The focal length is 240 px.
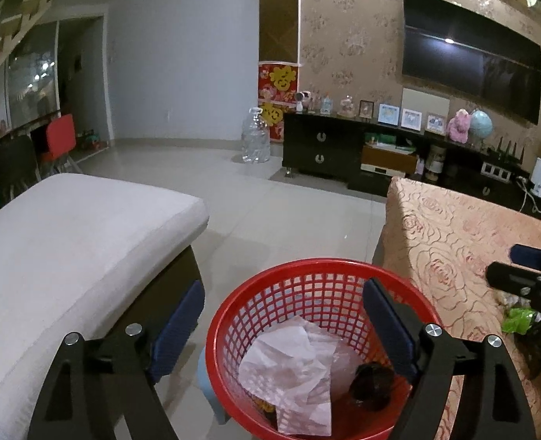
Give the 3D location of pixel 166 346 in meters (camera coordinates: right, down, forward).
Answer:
(-0.037, 0.044, 0.070)

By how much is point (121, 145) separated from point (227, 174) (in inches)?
86.38

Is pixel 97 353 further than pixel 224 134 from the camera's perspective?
No

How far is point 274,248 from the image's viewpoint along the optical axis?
101.2cm

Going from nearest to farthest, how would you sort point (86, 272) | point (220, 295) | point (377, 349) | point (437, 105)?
point (377, 349) < point (86, 272) < point (220, 295) < point (437, 105)

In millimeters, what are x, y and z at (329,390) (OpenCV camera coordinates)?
(62, 187, 209)

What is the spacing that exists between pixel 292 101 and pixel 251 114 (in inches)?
13.30

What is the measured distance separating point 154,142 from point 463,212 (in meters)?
2.935

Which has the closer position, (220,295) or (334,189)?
(220,295)

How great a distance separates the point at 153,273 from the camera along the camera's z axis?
38.3 cm

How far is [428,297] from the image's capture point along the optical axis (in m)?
0.275

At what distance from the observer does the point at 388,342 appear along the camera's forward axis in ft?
0.249

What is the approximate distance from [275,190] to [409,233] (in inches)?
43.82

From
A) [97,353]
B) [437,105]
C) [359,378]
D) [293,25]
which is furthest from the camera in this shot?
[293,25]

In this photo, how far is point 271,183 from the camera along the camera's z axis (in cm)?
154.6

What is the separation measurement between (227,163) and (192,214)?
59.61 inches

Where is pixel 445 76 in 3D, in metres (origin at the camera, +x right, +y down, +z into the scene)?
(1.157, -0.974, 1.073)

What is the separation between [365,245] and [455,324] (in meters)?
0.810

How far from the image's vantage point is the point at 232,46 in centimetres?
166.6

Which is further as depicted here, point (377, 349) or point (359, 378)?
point (377, 349)

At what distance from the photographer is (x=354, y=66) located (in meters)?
1.423

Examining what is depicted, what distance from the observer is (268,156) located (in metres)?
1.906

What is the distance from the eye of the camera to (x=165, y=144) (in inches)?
97.55
